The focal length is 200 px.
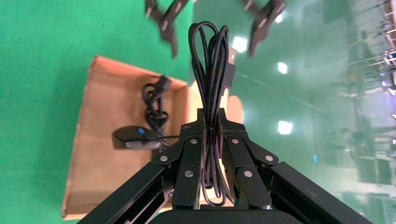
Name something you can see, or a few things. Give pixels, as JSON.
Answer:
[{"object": "black mouse", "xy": [136, 137]}, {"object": "coiled power cord", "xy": [154, 105]}]

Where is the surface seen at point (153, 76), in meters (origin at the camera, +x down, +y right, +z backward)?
(-0.067, -0.082, -0.360)

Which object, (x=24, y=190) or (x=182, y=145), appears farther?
(x=24, y=190)

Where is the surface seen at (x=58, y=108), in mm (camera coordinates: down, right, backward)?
(-10, -215, -307)

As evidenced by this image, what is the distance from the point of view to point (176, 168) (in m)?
0.104

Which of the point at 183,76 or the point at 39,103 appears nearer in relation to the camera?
the point at 39,103

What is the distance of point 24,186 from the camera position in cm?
27.0

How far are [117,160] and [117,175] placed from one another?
0.024m

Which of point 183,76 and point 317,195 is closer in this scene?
point 317,195

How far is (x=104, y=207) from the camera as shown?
0.073m

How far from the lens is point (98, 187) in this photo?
1.033 feet

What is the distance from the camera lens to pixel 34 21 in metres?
0.307

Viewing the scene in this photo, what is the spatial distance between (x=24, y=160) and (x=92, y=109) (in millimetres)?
110

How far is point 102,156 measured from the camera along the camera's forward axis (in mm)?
327

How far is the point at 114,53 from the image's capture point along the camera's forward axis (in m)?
0.371

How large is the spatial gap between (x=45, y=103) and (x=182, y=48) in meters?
0.284

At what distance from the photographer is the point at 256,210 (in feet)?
0.218
